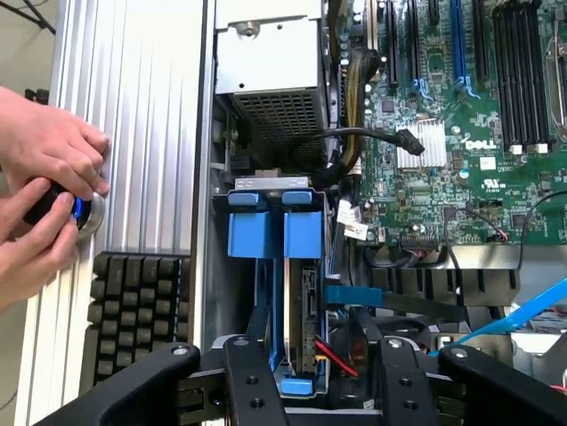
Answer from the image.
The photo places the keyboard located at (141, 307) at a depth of 13.4 inches.
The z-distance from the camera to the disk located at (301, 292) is 7.9 inches.
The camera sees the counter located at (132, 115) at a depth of 16.2 inches.
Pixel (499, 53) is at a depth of 12.8 inches.
